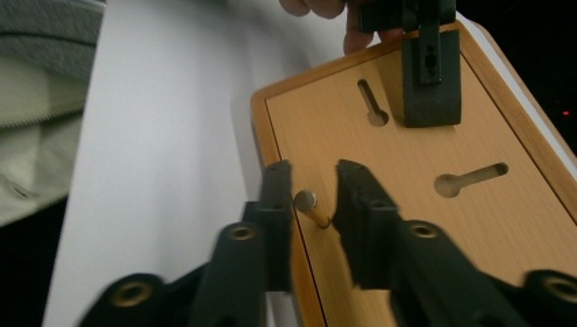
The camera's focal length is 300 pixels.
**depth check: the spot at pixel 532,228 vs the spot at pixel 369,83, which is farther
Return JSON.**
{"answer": "spot at pixel 369,83"}

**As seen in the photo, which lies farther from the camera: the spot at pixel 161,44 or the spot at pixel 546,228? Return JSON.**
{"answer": "spot at pixel 161,44"}

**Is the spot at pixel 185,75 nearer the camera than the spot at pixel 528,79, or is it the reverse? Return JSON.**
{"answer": "spot at pixel 185,75"}

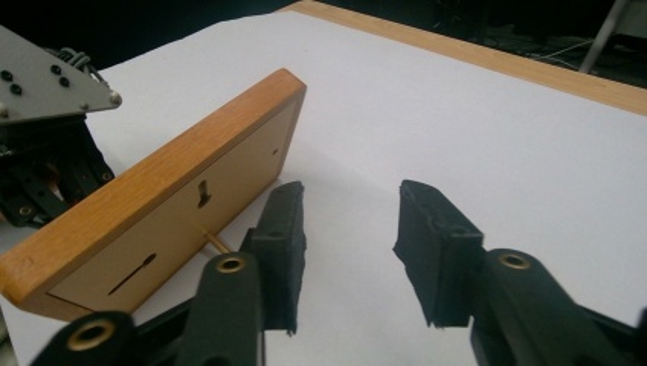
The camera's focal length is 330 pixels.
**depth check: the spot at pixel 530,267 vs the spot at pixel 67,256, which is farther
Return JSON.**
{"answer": "spot at pixel 67,256"}

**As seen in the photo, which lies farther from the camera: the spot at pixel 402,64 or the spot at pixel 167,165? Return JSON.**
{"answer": "spot at pixel 402,64"}

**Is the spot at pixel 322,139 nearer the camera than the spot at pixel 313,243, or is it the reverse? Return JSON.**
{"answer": "spot at pixel 313,243"}

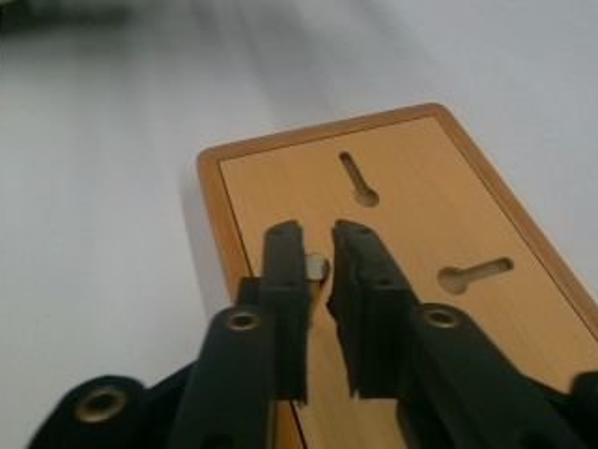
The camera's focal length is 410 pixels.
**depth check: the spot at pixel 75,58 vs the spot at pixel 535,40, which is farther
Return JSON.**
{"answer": "spot at pixel 535,40"}

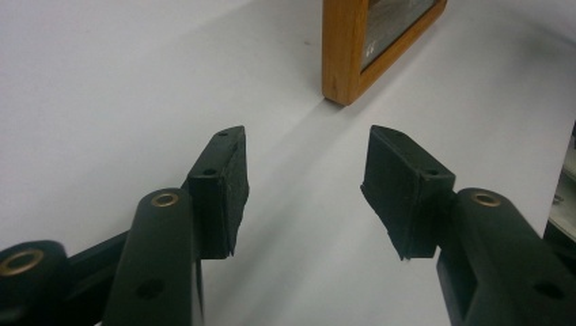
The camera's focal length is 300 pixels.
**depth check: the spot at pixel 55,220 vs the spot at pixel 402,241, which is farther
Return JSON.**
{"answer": "spot at pixel 55,220"}

